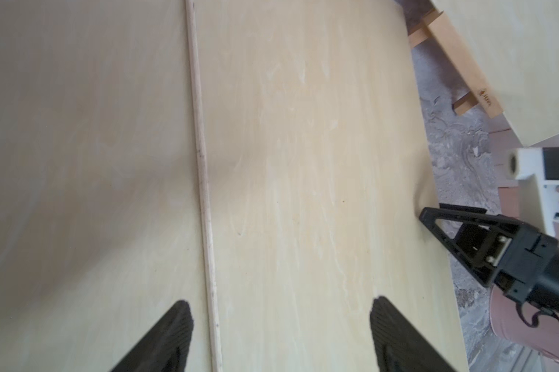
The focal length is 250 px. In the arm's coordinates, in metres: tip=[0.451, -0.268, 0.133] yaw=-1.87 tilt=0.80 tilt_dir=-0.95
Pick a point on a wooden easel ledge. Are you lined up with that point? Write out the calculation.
Wooden easel ledge: at (458, 57)
Spot straight below the gripper: (231, 274)
Gap right in the image ≈ 0.303 m
Gap up in the image ≈ 0.213 m
Image right, in the arm's axes = (cos(yaw), sin(yaw)) = (cos(-1.87), sin(-1.87)) = (-0.295, -0.956)
Image up, in the arm's axes = (-sin(yaw), cos(yaw)) = (0.956, -0.295)
Move = gap right × image right + gap up × image up = 0.303 × (-0.295, -0.956) + 0.213 × (0.956, -0.295) = (0.114, -0.353) m
New position = tip + move = (0.451, -0.268) + (0.114, -0.353) = (0.565, -0.621) m
Length of the move = √(0.114² + (-0.353)²) = 0.371 m
Lined up (within 0.02 m)? 0.371 ≥ 0.02, so no
